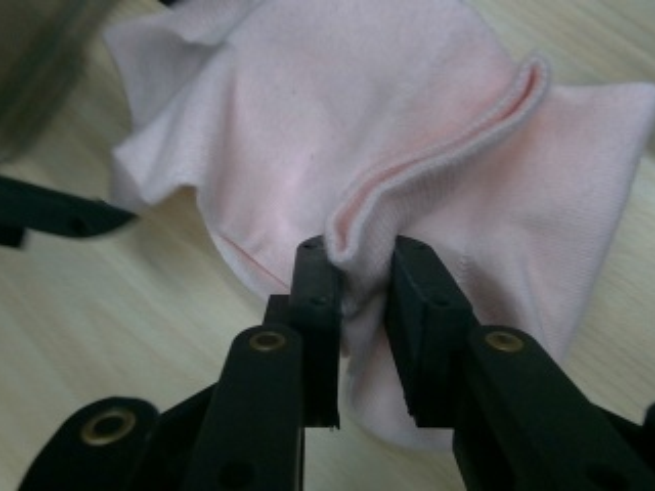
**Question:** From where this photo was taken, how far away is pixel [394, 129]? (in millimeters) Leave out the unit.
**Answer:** 96

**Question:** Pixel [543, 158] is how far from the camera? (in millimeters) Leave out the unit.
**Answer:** 95

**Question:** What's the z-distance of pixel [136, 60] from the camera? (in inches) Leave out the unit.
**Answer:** 4.8

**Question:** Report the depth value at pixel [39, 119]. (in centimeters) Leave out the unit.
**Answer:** 14.6

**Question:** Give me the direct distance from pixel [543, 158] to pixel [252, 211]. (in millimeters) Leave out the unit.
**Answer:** 65

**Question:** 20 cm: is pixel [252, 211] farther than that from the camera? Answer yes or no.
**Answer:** No.

